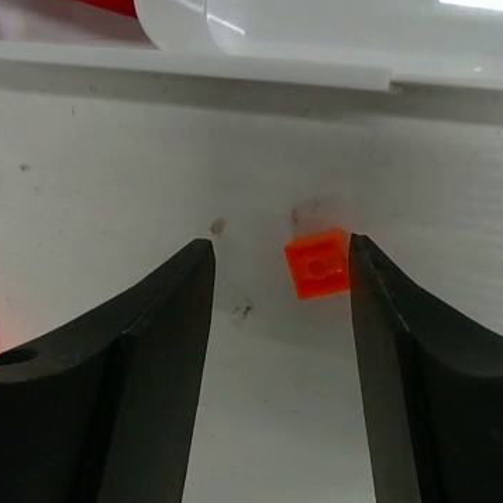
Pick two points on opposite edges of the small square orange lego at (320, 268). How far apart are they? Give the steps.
True size ≈ 1.7 cm
Opposite edges: (313, 236), (327, 295)
Size in pixels = √((327 − 313)² + (295 − 236)²) = 61 px
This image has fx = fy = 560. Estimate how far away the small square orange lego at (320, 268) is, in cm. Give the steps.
Depth = focal length × true size / size in pixels = 560 × 1.7 / 61 = 15.6 cm
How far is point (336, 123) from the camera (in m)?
0.156
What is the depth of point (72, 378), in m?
0.061
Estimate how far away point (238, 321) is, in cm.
17.2
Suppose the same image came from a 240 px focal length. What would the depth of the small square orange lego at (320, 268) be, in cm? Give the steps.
Depth = focal length × true size / size in pixels = 240 × 1.7 / 61 = 6.7 cm
